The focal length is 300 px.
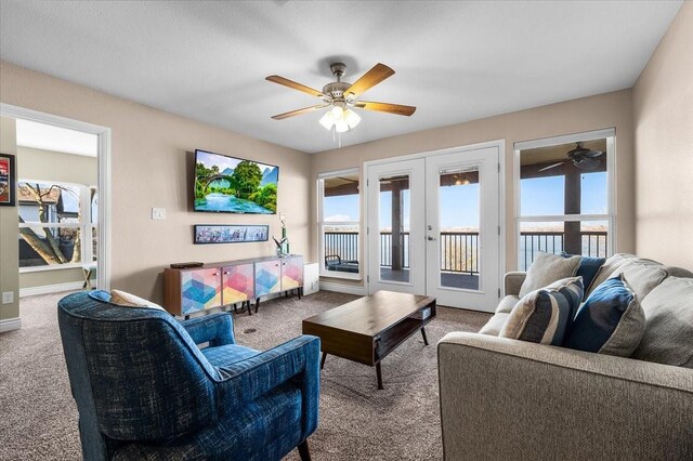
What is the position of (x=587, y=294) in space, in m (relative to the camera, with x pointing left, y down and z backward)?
(-1.62, 0.43, -2.00)

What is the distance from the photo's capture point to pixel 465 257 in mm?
4039

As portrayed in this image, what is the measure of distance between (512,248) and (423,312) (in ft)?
5.45

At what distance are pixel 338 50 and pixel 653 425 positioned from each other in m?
2.51

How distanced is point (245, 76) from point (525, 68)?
7.94ft

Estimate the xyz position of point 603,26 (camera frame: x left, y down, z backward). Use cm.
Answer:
(-174, -138, -201)

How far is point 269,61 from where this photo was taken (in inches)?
94.0

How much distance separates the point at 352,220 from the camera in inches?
194

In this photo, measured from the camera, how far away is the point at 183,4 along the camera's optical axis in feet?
5.93

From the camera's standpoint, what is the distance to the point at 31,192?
495 centimetres

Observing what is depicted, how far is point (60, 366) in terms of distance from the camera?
7.57 ft

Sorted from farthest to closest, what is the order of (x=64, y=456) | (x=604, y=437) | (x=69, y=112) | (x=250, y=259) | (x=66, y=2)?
(x=250, y=259)
(x=69, y=112)
(x=66, y=2)
(x=64, y=456)
(x=604, y=437)

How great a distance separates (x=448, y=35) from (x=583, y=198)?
2.43 meters

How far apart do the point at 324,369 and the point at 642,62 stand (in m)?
3.57

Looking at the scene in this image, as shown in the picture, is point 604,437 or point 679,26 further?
point 679,26

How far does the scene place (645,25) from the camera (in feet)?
6.55

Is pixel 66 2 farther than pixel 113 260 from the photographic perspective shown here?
No

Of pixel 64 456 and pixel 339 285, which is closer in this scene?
pixel 64 456

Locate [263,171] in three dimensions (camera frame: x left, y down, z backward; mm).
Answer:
(1212, -863, -4359)

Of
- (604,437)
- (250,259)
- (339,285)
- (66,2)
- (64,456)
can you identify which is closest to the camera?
(604,437)

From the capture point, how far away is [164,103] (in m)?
3.21

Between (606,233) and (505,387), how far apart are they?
3192mm

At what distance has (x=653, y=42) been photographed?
218cm
